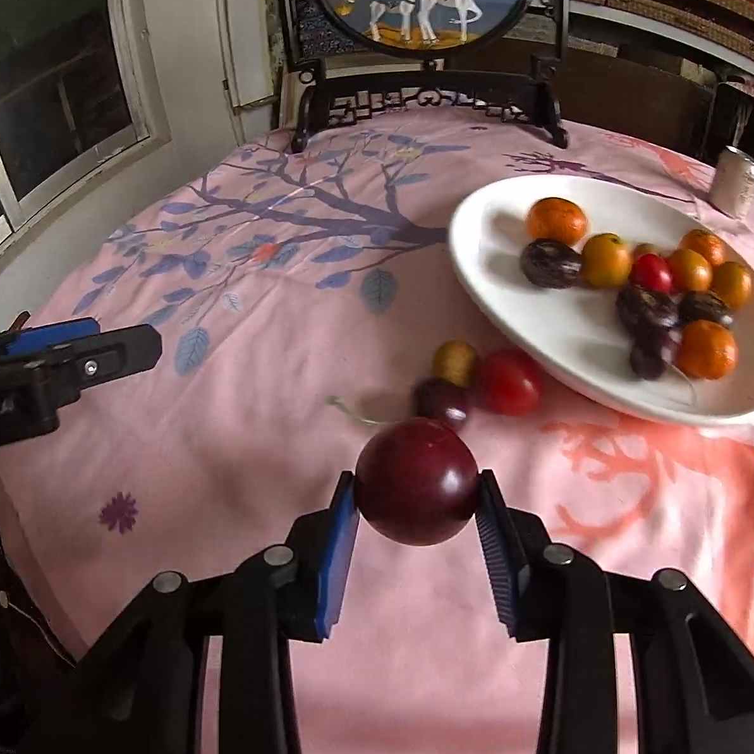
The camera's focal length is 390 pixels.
If an editor dragged the two together until they overlapped, respecting occlusion by depth, which of the large dark red fruit at <416, 474> or the red tomato at <507, 380> would stay fully visible? the large dark red fruit
Pushing the red tomato at <507, 380> leftward: does that bring it nearer the image centre? yes
